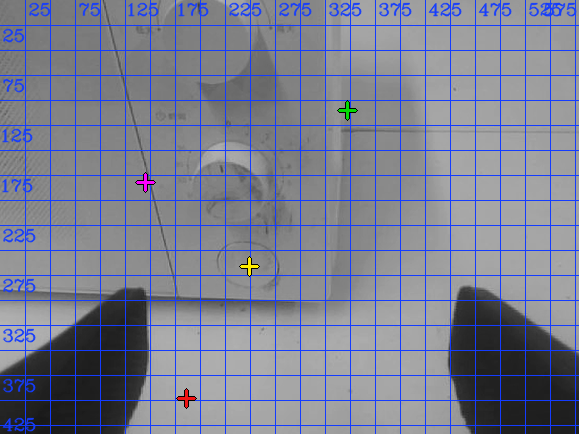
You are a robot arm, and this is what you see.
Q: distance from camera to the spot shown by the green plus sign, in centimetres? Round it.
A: 56 cm.
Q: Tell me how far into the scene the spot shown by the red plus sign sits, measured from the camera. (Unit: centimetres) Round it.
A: 28 cm.
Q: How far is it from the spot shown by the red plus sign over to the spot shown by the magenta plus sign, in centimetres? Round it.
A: 12 cm.
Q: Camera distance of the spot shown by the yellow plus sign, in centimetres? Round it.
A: 30 cm.
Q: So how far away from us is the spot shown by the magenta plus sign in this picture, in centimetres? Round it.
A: 27 cm.
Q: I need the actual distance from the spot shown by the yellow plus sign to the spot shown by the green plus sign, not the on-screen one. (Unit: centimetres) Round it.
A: 30 cm.
